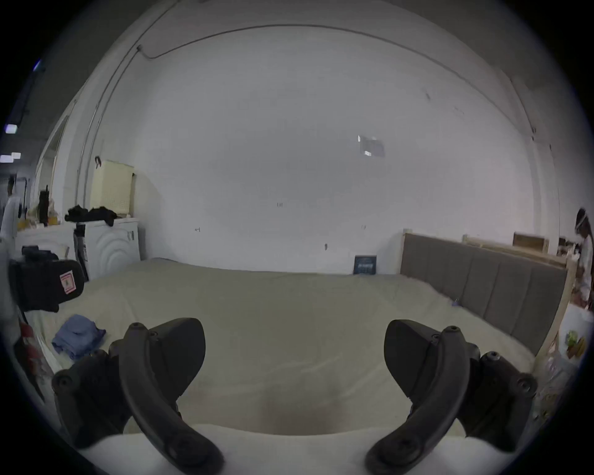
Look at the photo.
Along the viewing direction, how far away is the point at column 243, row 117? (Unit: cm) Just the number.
112.4
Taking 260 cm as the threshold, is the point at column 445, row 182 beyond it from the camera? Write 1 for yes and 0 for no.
0
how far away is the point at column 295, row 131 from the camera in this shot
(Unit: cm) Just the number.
114.1
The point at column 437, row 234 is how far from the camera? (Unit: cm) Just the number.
121.5
